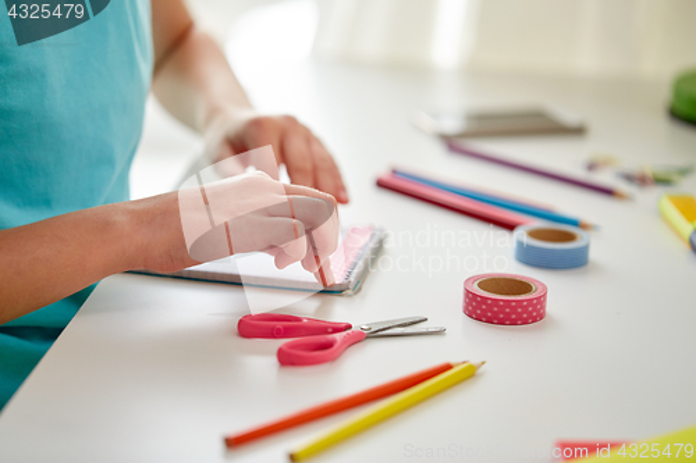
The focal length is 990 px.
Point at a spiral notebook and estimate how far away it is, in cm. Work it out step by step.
Location: (295, 275)
Edge pixels: (142, 273), (376, 256)
Apparent span = √((376 − 142)² + (273 − 256)²) = 235 px
Actual span ≈ 15.8 cm
Distance = focal length × actual span ÷ apparent span = 990 × 15.8 ÷ 235 = 66.6 cm
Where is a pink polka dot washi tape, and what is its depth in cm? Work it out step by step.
Location: (504, 299)
Edge pixels: (464, 296), (544, 302)
Apparent span = √((544 − 464)² + (302 − 296)²) = 80 px
Actual span ≈ 5.0 cm
Distance = focal length × actual span ÷ apparent span = 990 × 5.0 ÷ 80 = 61.9 cm
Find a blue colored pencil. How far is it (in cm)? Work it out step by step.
Location: (496, 200)
Edge pixels: (393, 171), (593, 227)
Apparent span = √((593 − 393)² + (227 − 171)²) = 208 px
Actual span ≈ 16.8 cm
Distance = focal length × actual span ÷ apparent span = 990 × 16.8 ÷ 208 = 80.0 cm
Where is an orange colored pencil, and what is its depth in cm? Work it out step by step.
Location: (336, 405)
Edge pixels: (227, 444), (458, 363)
Apparent span = √((458 − 227)² + (444 − 363)²) = 245 px
Actual span ≈ 12.9 cm
Distance = focal length × actual span ÷ apparent span = 990 × 12.9 ÷ 245 = 52.1 cm
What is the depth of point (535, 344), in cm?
59.4
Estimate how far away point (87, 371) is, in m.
0.56
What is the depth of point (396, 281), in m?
0.68
